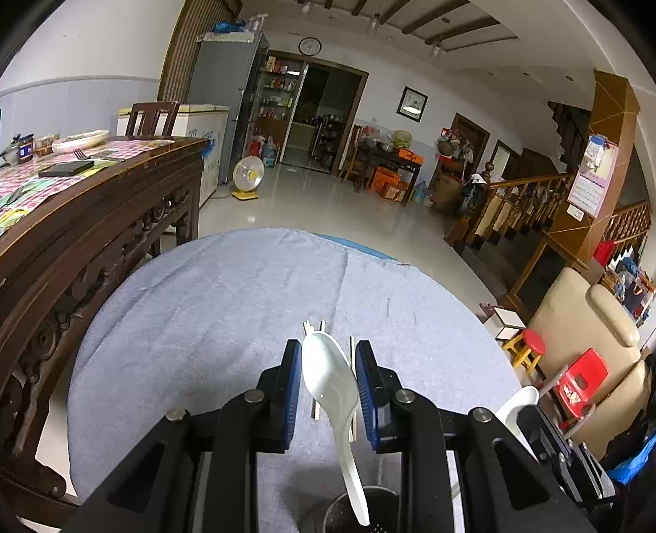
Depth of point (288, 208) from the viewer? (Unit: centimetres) 246.6
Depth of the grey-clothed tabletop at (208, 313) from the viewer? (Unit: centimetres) 37.6
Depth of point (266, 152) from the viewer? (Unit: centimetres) 365.5
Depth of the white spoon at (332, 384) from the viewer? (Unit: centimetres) 11.1
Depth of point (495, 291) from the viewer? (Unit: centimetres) 220.5
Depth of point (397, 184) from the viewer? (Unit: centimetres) 391.7
